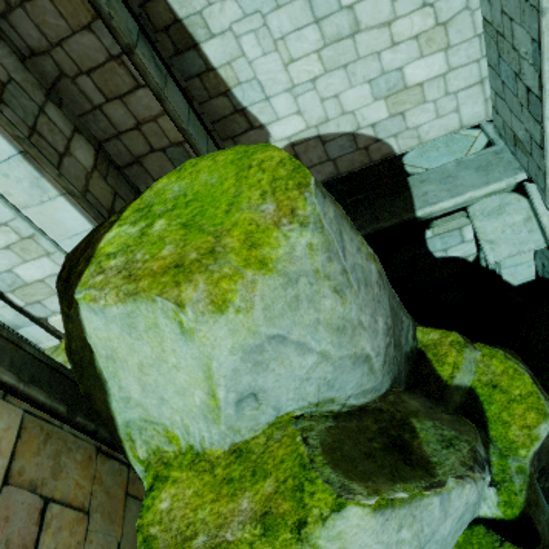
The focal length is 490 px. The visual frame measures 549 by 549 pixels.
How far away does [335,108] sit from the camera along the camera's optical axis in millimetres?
6252

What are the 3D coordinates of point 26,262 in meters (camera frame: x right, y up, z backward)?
(-2.99, 0.17, -5.99)

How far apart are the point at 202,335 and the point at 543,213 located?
4760mm

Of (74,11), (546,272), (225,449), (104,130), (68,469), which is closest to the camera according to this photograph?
(225,449)

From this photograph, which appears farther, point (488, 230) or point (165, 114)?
point (488, 230)

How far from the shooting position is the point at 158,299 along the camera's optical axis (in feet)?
9.68

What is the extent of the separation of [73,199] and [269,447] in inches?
123

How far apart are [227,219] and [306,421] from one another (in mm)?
1428

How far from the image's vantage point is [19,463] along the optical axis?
3.31 meters

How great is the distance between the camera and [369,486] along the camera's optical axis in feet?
10.3

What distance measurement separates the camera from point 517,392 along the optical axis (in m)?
4.74

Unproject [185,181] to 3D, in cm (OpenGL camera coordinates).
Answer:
(-72, 77, -391)

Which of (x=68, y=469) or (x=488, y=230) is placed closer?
(x=68, y=469)

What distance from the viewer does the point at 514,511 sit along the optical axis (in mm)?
4165

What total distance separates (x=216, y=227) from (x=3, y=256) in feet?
12.7

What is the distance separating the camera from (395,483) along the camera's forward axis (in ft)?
10.8

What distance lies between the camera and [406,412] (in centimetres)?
402

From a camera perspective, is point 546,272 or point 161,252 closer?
point 161,252

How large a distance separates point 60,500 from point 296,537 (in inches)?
66.2

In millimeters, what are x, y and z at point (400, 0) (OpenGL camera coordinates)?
(1422, 3107, -5224)

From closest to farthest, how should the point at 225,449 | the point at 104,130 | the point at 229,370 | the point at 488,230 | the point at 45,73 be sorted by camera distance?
1. the point at 229,370
2. the point at 225,449
3. the point at 45,73
4. the point at 104,130
5. the point at 488,230

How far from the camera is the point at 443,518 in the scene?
3.54 meters

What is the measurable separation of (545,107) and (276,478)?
165 inches
